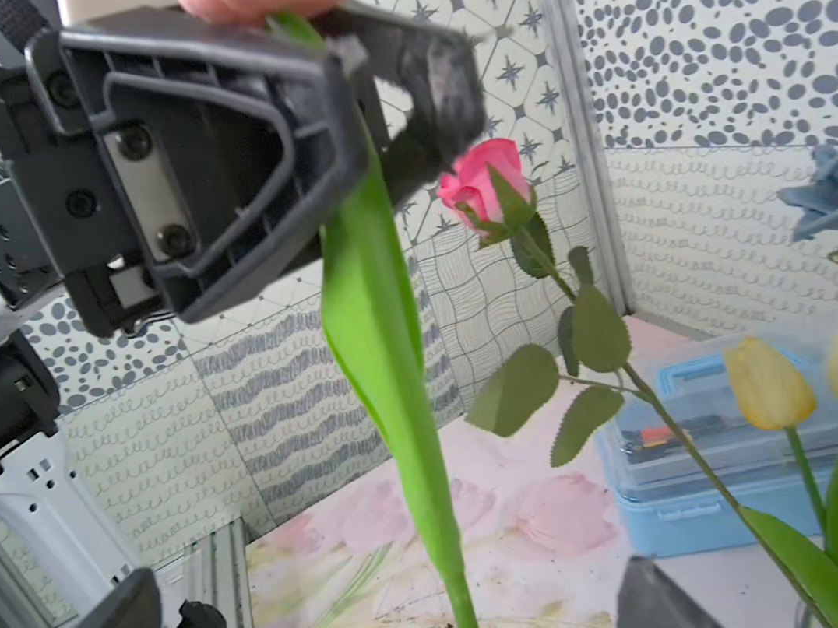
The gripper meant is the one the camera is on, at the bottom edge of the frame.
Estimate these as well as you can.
Ignoring sideways offset, the deeper pink rose at 482,184 is ahead of the fingertips along the gripper's pointing direction by 25 cm.
The in-plane displacement between the gripper axis and the deeper pink rose at 482,184 amounts to 6 cm to the right and 0 cm up.
